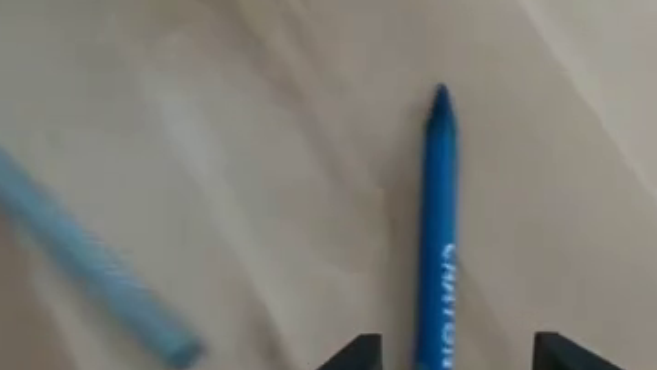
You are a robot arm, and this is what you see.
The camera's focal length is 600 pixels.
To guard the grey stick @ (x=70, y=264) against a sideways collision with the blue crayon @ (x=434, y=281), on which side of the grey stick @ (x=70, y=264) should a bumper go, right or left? right
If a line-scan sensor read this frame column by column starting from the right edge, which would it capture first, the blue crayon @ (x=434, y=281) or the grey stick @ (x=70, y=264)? the blue crayon
